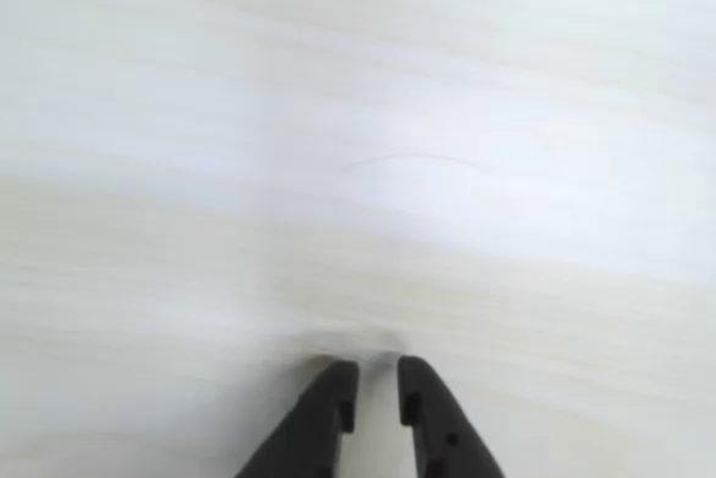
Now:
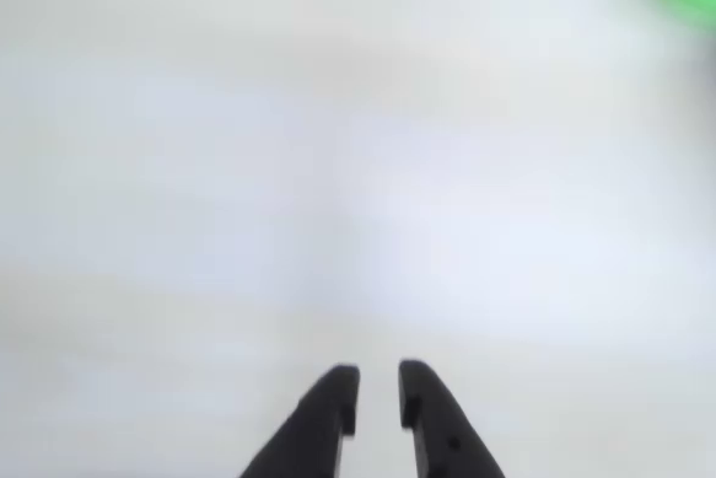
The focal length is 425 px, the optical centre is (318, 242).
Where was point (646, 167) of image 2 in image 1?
out of view
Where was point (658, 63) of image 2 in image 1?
out of view
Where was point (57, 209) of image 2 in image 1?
out of view
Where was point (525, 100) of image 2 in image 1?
out of view
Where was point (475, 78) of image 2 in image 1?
out of view
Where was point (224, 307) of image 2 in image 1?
[182, 103]
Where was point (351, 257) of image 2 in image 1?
[418, 12]
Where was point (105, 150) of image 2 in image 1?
out of view
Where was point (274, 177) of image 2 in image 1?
out of view
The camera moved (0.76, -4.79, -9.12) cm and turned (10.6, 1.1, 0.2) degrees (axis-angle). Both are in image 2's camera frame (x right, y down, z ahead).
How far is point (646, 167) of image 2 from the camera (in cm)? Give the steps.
Match in image 1: out of view, so can't triangulate
Depth ~ 22.5 cm
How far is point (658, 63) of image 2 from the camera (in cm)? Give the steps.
Match in image 1: out of view, so can't triangulate
Depth ~ 22.2 cm
